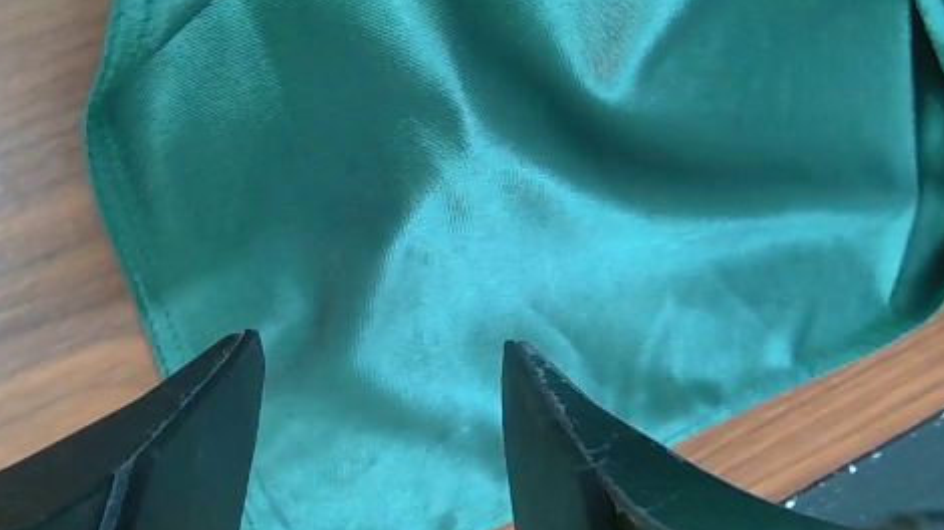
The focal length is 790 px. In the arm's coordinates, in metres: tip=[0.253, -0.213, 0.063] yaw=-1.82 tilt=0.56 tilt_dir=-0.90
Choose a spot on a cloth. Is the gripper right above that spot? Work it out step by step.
Cloth: pixel (607, 51)
Going straight down, the gripper lands at: (311, 243)
Offset right in the picture ≈ 0.080 m
Offset up in the picture ≈ 0.043 m
Picture right, in the arm's axes = (cos(yaw), sin(yaw)) = (cos(-1.82), sin(-1.82)) = (-0.247, -0.969)
Picture up, in the arm's axes = (-sin(yaw), cos(yaw)) = (0.969, -0.247)
Move = offset right · picture right + offset up · picture up = 0.080 · (-0.247, -0.969) + 0.043 · (0.969, -0.247) = (0.022, -0.088) m
Target = tip + move = (0.253, -0.213) + (0.022, -0.088) = (0.275, -0.301) m
Length of the move = √(0.022² + (-0.088)²) = 0.091 m
Lined up (within 0.02 m)? 0.091 ≥ 0.02, so no
